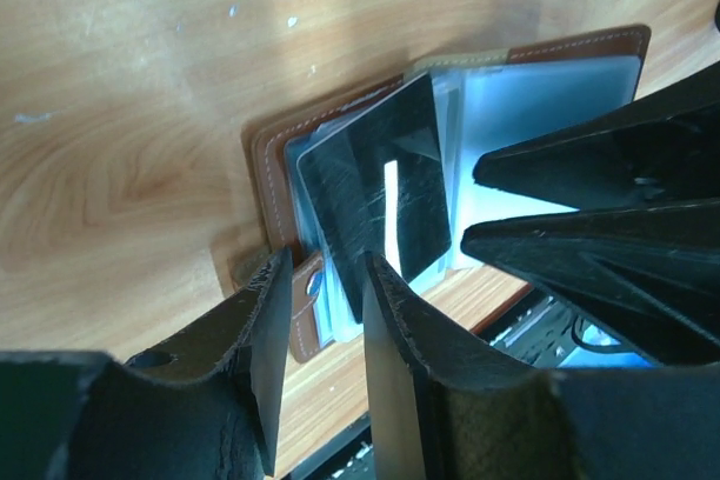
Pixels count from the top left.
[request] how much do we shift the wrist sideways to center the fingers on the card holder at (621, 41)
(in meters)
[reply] 0.103 meters to the right
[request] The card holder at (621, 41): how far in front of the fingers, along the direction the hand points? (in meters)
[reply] Around 0.075 meters
